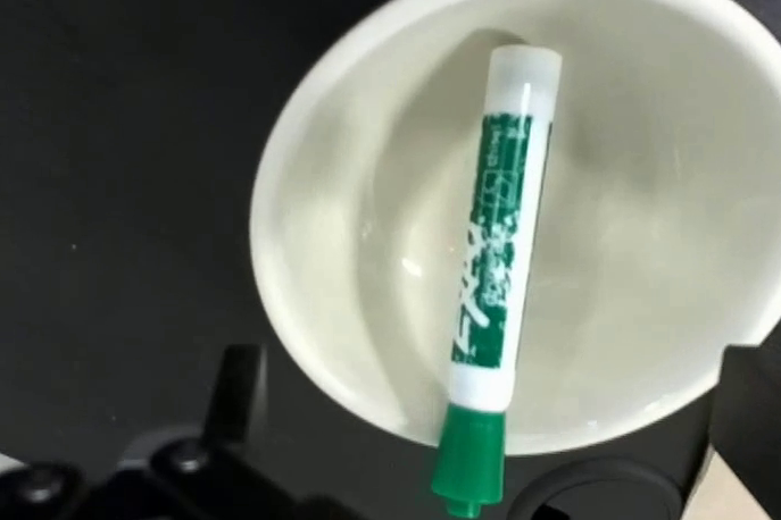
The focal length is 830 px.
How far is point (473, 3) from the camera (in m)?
0.173
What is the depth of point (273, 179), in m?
0.191
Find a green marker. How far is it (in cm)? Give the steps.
Position in the image: (523, 78)
Opposite edges: (462, 517), (527, 47)
Span in pixels = √((527 − 462)² + (517 − 47)²) = 474 px
Physical span ≈ 12.3 cm
Depth = focal length × physical span ÷ span in pixels = 830 × 12.3 ÷ 474 = 21.5 cm
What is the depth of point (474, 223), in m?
0.215
